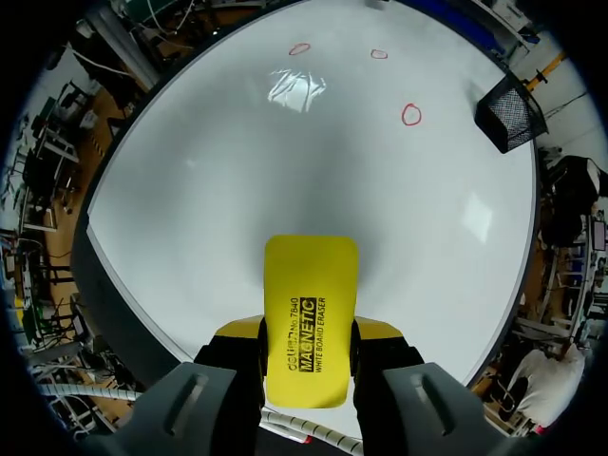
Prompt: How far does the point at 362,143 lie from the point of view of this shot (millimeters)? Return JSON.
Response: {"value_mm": 168}

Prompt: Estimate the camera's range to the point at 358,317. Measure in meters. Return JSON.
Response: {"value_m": 0.098}

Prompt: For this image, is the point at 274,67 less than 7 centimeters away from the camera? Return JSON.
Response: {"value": false}

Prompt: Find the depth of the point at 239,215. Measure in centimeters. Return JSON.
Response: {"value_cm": 16.2}

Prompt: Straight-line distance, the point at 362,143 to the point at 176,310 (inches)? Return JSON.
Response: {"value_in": 9.4}

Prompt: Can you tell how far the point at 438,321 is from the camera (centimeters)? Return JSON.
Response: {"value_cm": 15.2}

